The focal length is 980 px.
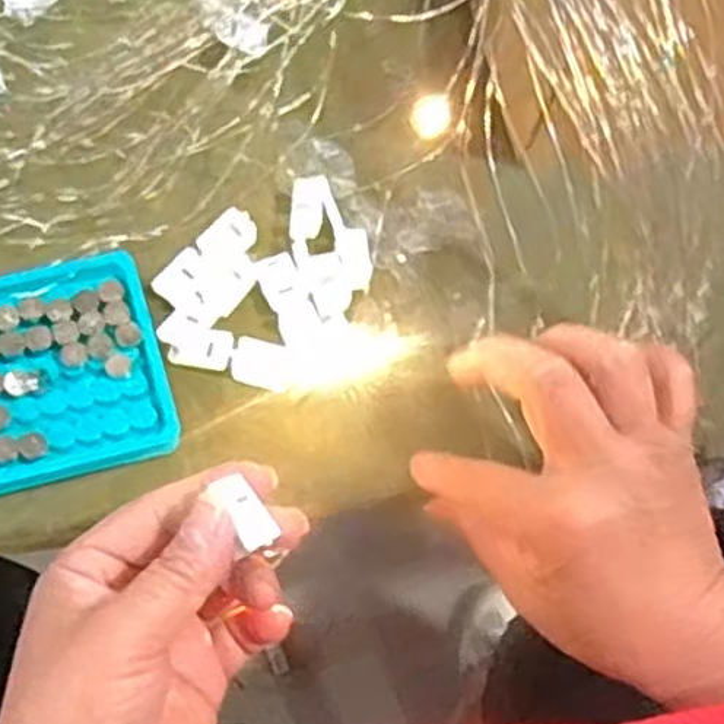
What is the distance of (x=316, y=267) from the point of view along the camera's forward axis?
46.6 cm

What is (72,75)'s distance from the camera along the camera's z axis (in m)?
0.430

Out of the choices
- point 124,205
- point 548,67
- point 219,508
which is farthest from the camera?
point 124,205

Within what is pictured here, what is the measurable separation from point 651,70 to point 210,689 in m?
0.280

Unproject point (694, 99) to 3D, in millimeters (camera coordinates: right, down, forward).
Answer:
(118, -92, 395)

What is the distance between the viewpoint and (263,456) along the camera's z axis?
16.60 inches

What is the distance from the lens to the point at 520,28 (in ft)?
1.344

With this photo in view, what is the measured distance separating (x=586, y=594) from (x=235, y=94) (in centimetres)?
26.6

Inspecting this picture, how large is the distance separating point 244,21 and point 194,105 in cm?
4.1

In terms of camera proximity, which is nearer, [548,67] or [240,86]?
[548,67]

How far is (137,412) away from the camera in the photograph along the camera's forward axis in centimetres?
40.8

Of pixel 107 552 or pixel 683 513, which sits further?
pixel 683 513

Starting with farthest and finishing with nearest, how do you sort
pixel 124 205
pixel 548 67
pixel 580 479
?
pixel 124 205, pixel 548 67, pixel 580 479

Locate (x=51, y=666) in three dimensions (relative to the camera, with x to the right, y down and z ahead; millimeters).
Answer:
(-98, 96, 291)

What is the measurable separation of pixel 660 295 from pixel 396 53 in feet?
0.676

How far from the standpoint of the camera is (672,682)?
377 millimetres

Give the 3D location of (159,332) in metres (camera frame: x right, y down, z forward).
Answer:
(-0.092, -0.012, 0.441)

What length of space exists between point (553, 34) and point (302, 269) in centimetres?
13.9

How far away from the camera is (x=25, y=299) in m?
0.420

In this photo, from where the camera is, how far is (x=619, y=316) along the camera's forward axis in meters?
0.440

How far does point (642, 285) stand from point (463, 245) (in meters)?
0.091

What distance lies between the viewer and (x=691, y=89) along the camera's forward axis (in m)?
0.396

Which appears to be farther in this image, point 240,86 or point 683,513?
point 240,86
